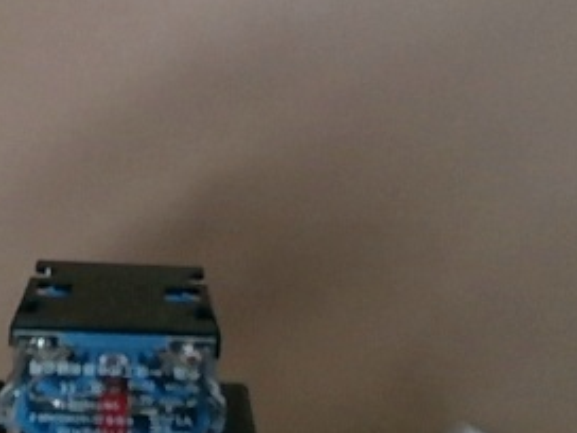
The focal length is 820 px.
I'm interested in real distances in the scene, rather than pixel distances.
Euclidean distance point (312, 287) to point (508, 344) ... 9.9 centimetres
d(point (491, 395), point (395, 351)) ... 5.2 centimetres
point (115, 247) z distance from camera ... 40.4 centimetres
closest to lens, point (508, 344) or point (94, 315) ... Point (94, 315)
